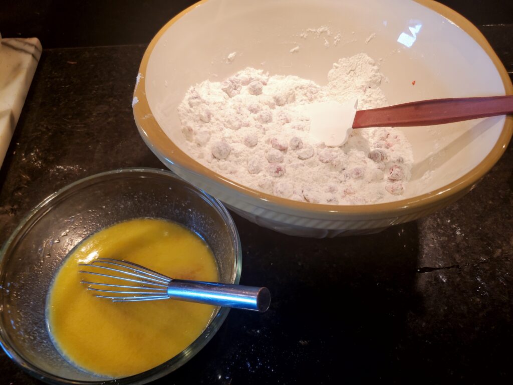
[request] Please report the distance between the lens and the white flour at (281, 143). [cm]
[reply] 46.7 cm
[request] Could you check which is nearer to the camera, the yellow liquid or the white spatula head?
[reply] the yellow liquid
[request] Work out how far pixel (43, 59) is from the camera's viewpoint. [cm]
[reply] 62.4 cm
